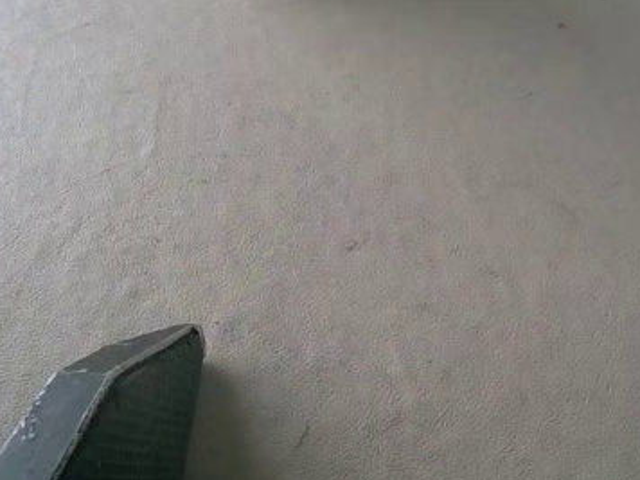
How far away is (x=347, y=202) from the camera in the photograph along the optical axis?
12.6cm

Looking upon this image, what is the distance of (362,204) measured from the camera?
126 millimetres

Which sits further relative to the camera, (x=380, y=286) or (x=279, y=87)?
(x=279, y=87)

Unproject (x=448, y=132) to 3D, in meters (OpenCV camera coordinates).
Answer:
(0.025, -0.021, 0.139)

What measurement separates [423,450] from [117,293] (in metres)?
0.053

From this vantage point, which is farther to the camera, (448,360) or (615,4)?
(615,4)

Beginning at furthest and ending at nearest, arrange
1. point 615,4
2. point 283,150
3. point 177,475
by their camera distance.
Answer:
point 615,4 > point 283,150 > point 177,475

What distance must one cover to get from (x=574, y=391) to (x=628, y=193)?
0.157ft

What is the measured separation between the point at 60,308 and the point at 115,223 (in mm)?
18

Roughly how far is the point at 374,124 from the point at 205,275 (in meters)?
0.048

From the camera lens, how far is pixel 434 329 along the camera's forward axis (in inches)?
4.24

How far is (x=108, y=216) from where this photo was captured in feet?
0.404

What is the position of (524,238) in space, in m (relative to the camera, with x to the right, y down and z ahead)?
(0.035, 0.000, 0.120)

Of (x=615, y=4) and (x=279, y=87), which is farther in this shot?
(x=615, y=4)

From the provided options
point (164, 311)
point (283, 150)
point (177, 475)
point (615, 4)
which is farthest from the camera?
point (615, 4)

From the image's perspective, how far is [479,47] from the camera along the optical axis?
0.523ft

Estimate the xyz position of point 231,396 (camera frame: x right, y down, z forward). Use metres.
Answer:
(-0.013, 0.023, 0.101)

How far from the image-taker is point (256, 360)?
105mm

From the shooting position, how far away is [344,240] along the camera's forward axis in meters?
0.120

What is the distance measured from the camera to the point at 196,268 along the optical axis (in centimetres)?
11.6

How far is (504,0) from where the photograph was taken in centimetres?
17.3

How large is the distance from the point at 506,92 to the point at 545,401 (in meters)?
0.075

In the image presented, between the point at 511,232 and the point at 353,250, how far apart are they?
2.8 centimetres
